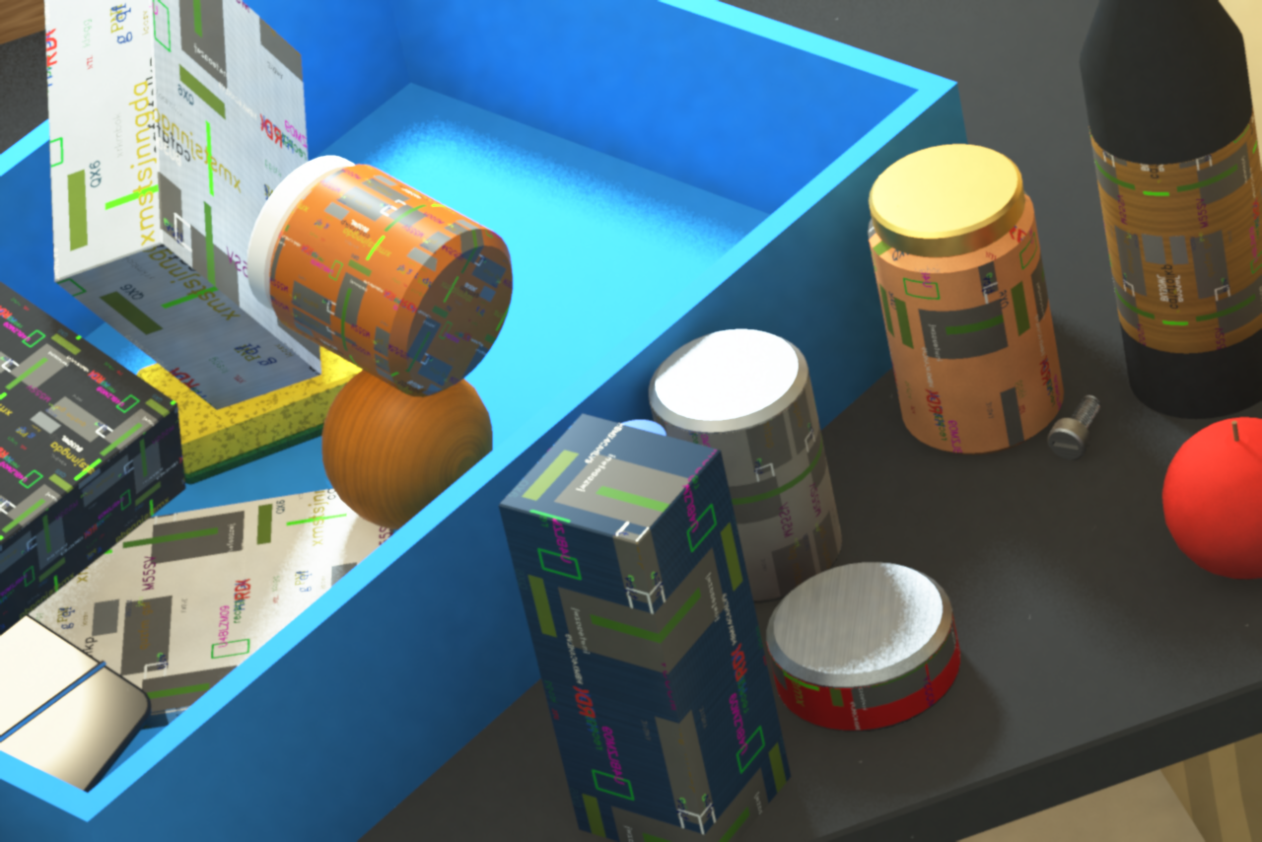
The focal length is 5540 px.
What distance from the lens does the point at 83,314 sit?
2829mm

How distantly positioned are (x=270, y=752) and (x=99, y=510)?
0.185 meters

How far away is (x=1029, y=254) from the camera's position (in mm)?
2582

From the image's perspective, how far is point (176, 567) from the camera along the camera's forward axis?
8.721ft

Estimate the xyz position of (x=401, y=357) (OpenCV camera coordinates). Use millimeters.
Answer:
(-106, -29, 2561)

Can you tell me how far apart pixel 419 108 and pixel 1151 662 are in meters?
0.628

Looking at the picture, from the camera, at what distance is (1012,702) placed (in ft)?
8.179

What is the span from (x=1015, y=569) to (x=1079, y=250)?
9.54 inches

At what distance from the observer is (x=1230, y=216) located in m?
2.561

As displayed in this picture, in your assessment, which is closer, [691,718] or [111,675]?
[691,718]

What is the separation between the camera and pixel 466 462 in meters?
2.619

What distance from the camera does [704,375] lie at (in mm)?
2540

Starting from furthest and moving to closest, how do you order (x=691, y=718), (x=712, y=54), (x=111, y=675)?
(x=712, y=54)
(x=111, y=675)
(x=691, y=718)

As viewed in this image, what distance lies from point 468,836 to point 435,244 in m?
0.277

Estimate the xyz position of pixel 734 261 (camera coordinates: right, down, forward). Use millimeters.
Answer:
(48, -74, 2588)

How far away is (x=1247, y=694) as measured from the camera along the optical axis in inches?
97.40

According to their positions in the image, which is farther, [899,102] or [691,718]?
[899,102]
